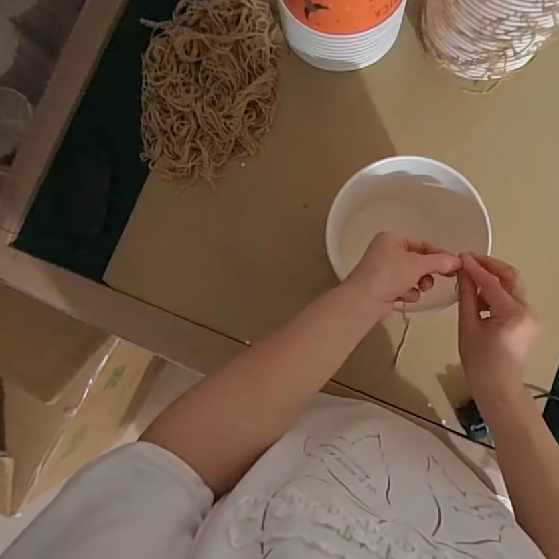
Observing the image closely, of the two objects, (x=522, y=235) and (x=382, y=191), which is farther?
(x=522, y=235)

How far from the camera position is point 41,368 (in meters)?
0.840

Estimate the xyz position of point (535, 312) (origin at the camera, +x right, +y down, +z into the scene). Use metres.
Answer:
(0.344, 0.044, 0.545)

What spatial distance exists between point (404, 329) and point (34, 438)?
766 mm

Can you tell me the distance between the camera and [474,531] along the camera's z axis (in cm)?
27.7

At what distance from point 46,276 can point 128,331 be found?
0.129 m

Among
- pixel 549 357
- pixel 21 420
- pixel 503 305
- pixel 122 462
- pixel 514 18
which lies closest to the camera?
pixel 122 462

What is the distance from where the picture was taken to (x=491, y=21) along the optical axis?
0.433 m

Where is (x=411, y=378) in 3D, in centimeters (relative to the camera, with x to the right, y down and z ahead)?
(17.1, 12.7, 54.6)

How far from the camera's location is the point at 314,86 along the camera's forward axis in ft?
1.852

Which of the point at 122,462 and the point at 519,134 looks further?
the point at 519,134

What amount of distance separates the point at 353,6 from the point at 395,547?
0.496m

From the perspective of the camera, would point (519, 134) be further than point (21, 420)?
No

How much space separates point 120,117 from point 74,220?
161 millimetres

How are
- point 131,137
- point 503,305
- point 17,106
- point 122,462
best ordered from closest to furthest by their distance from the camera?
point 122,462 < point 503,305 < point 131,137 < point 17,106

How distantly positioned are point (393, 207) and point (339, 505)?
1.012ft

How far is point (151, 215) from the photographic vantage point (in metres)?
0.592

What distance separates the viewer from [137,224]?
1.954 ft

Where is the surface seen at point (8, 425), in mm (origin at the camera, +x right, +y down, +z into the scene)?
(-528, 282, 901)

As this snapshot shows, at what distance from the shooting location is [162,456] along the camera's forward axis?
0.313m

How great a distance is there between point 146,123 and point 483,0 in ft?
1.427

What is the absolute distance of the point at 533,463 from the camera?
1.108 feet

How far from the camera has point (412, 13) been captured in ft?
1.784
